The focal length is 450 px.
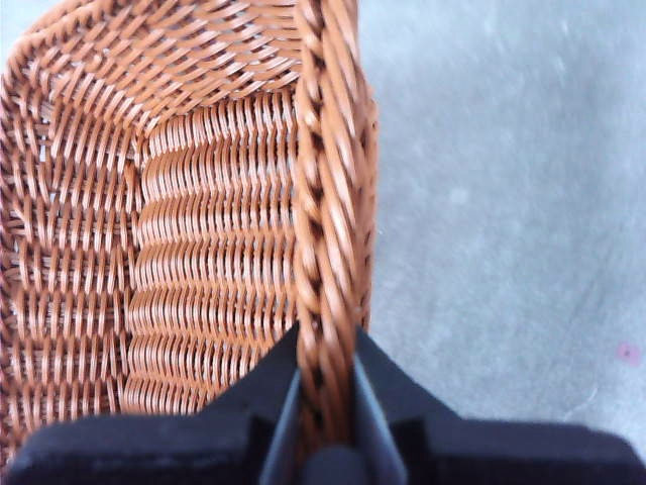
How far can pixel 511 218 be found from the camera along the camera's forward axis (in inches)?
10.79

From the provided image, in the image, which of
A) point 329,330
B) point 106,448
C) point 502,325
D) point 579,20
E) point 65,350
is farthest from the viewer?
point 579,20

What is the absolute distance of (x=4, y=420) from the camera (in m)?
0.21

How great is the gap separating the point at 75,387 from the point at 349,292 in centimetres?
19.1

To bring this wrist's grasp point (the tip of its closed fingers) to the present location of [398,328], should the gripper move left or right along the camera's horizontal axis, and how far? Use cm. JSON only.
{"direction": "right", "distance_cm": 4.2}

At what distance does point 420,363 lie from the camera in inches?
10.77

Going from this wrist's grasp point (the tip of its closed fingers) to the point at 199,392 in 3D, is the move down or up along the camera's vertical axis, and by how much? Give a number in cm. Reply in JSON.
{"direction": "down", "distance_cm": 4.2}

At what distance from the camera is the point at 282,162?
192mm

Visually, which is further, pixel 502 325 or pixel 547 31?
pixel 547 31

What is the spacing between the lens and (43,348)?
8.35 inches

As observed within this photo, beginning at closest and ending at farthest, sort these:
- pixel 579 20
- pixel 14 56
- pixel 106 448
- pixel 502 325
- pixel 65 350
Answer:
pixel 106 448
pixel 14 56
pixel 65 350
pixel 502 325
pixel 579 20

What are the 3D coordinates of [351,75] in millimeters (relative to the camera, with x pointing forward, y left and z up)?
(102, -5, 37)

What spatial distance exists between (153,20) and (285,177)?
77 millimetres

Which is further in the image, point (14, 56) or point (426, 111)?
point (426, 111)

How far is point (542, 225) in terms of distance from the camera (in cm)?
26.7

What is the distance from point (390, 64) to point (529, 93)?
10.0 centimetres

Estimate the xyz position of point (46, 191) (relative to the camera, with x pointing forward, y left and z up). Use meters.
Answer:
(0.216, 0.134, 0.023)

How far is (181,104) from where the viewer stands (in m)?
0.23

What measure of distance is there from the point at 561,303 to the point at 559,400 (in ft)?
0.17

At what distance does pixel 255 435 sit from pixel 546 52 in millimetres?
307

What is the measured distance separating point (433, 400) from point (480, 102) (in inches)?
10.09

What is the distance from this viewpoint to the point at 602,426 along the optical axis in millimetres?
232

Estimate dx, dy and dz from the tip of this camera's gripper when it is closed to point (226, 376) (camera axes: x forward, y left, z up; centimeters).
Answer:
(5.8, 4.4, -3.1)

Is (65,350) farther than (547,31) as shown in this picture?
No

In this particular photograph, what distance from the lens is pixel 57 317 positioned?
21.7 centimetres

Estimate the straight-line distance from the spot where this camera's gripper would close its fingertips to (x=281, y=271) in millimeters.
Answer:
54

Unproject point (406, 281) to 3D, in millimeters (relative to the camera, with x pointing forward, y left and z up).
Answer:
(289, -48, -26)
